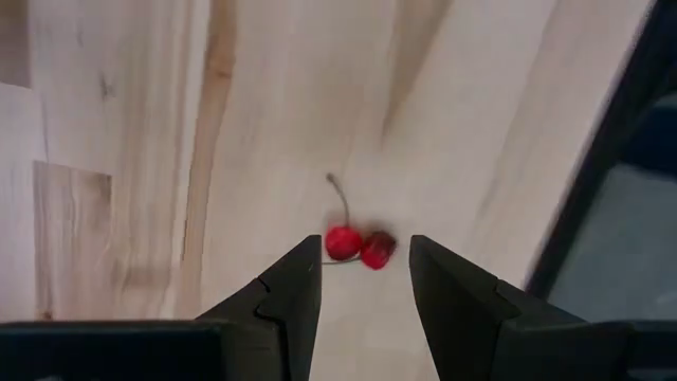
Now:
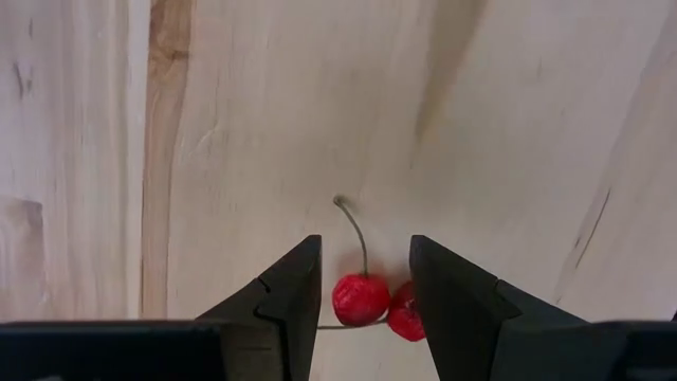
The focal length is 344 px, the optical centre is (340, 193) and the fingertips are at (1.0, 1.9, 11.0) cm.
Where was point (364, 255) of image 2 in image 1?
[347, 215]
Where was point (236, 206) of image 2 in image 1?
[258, 181]
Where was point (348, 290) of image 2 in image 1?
[335, 237]
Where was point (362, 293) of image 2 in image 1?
[344, 239]
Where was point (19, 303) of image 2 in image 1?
[87, 248]
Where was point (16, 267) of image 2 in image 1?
[87, 222]
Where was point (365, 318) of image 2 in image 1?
[346, 254]
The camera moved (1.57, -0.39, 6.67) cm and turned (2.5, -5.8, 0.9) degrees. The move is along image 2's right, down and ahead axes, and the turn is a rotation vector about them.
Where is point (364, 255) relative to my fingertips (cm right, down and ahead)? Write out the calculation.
In image 1: (347, 215)
Lens distortion: small
Without the rotation = (347, 215) rotated by (-2.5, 5.8, -0.9) degrees = (383, 230)
Parallax in y = 230 - 255 = -25 px
Pixels from centre = 230 - 193 = 37 px
Depth = (focal length * move down - pixels from centre * move ahead) / parallax = (344 * (-0.39) - 37 * 6.67) / (-25) = (-134.16 - 246.79) / (-25) = -380.95 / (-25) = 15.2 cm
Right of the camera = (x - centre x) * depth / focal length = (364 - 340) * 15.2 / 344 = 1.1 cm
Down from the camera = (y - centre y) * depth / focal length = (255 - 193) * 15.2 / 344 = 2.7 cm
Offset = (right, down, depth) - fingertips = (1.1, 2.7, 15.2) - (1.0, 1.9, 11.0) = (0.1, 0.8, 4.2) cm
If I closed now, would that point be between the fingertips? no
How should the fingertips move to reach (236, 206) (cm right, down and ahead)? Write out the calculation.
In image 1: (258, 181)
Lens distortion: small
Without the rotation = (258, 181) rotated by (-2.5, 5.8, -0.9) degrees = (294, 197)
Parallax in x = 294 - 236 = 58 px
Pixels from centre = 294 - 340 = -46 px
Depth = (focal length * move right - pixels from centre * move ahead) / parallax = (344 * 1.57 - (-46) * 6.67) / 58 = (540.08 - (-306.82)) / 58 = 846.9 / 58 = 14.6 cm
Right of the camera = (x - centre x) * depth / focal length = (236 - 340) * 14.6 / 344 = -4.4 cm
Down from the camera = (y - centre y) * depth / focal length = (206 - 193) * 14.6 / 344 = 0.6 cm
Offset = (right, down, depth) - fingertips = (-4.4, 0.6, 14.6) - (1.0, 1.9, 11.0) = (-5.4, -1.3, 3.6) cm
If I closed now, would that point be between the fingertips? no
